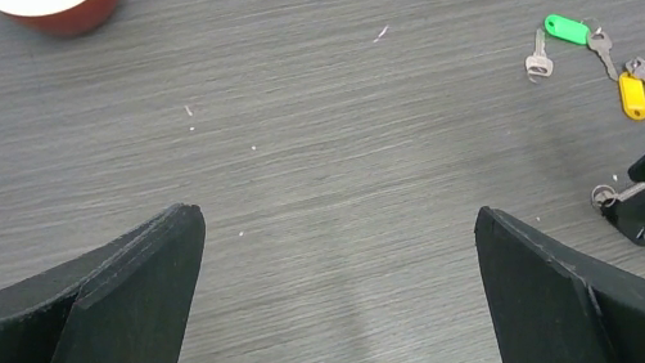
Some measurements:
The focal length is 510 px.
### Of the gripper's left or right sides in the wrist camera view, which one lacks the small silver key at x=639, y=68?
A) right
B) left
B

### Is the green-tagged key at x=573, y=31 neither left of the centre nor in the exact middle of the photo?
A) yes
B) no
A

